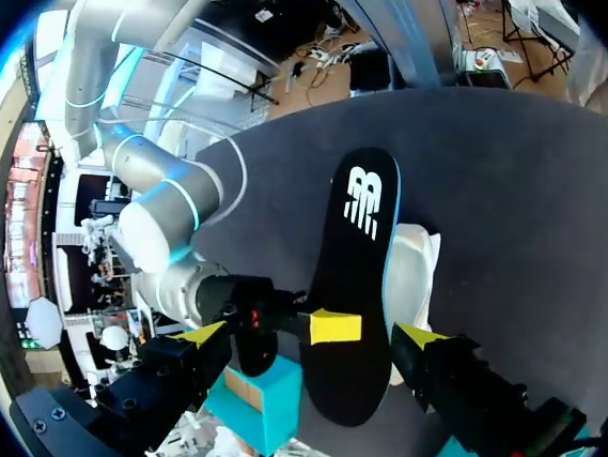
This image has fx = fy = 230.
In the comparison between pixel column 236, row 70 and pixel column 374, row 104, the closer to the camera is pixel column 374, row 104.
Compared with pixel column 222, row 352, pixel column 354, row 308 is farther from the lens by 0.075 m.
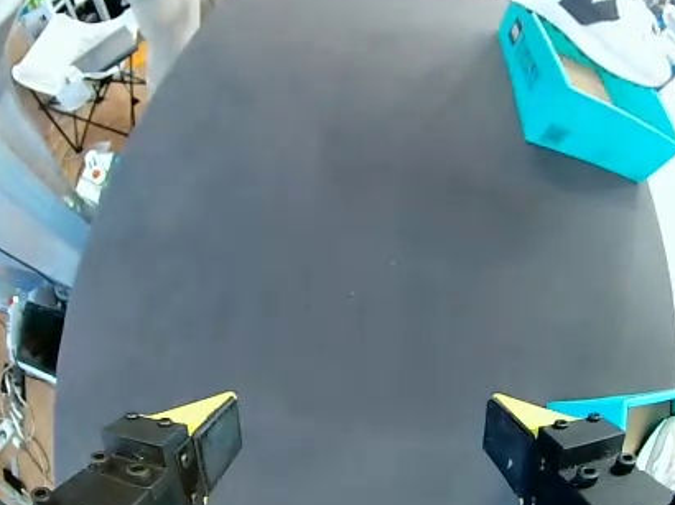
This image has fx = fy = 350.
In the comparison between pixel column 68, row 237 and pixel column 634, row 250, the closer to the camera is pixel column 634, row 250.
